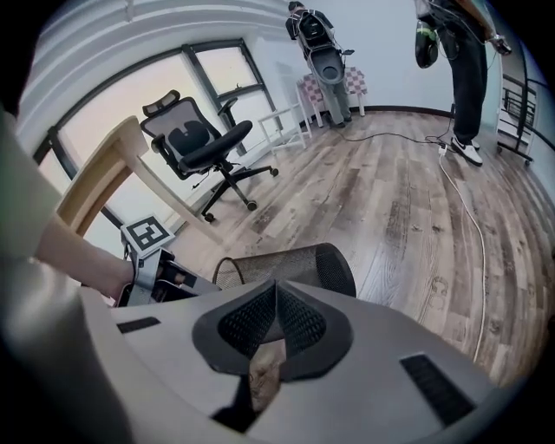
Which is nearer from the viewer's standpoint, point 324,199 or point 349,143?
point 324,199

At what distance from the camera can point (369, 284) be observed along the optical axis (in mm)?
332

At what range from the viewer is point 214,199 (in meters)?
0.93

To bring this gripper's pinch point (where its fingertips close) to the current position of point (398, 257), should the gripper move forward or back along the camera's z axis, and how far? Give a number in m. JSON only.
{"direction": "forward", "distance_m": 0.234}

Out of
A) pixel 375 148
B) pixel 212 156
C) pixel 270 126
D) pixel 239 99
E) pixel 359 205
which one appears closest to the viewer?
pixel 359 205

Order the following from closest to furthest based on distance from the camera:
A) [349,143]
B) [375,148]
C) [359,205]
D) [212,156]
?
[359,205], [212,156], [375,148], [349,143]

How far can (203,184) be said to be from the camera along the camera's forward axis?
1448 mm

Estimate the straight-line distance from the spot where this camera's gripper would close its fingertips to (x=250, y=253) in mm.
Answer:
517

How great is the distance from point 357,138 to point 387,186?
2.579 ft

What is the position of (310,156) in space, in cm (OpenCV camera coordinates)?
(27.3, -54.2, 106.3)

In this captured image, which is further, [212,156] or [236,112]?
[236,112]

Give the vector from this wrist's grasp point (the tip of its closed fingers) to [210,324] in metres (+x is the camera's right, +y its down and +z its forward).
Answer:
(-0.023, -0.006, -0.061)

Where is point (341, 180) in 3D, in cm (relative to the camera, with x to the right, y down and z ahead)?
(36.2, -22.0, 70.1)

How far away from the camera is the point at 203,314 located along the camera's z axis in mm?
51

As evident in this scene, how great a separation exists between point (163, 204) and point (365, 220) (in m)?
1.77

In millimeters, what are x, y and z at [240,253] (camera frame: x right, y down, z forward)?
(-186, 171, 618)

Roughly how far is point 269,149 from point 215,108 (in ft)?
2.81

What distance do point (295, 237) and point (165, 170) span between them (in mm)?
1529

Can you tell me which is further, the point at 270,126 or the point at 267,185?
the point at 270,126

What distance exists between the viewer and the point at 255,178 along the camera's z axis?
1162mm

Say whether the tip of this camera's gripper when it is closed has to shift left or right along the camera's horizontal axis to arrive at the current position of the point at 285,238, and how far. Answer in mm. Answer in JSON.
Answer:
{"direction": "right", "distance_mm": 39}

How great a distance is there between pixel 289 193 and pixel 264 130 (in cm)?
93.6

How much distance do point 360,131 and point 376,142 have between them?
388 millimetres

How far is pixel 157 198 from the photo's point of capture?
3.639 ft

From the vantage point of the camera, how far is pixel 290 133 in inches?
70.31

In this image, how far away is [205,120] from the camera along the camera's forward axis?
88.2cm

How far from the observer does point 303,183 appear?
819 millimetres
